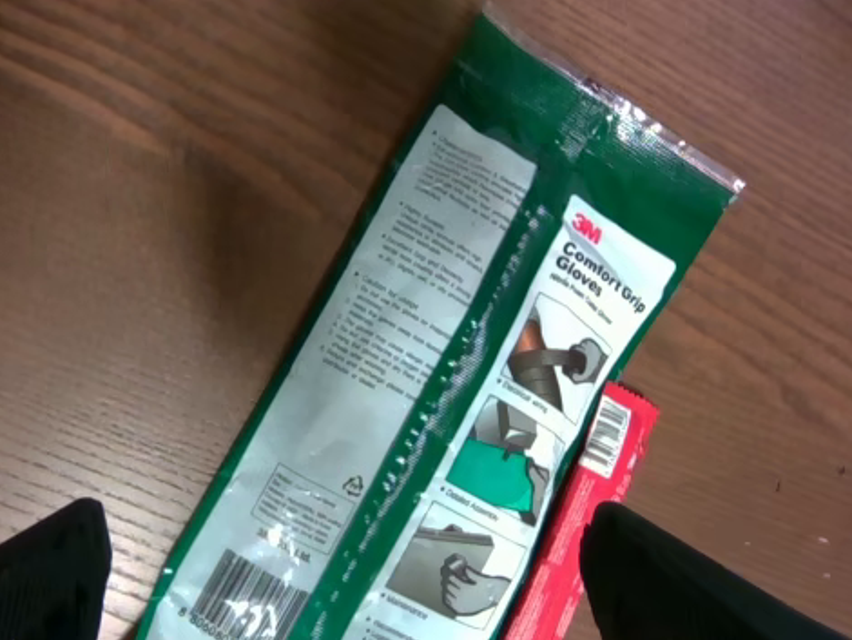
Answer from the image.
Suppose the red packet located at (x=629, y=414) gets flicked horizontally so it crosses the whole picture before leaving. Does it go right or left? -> Left.
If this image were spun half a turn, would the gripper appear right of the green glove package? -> Yes.
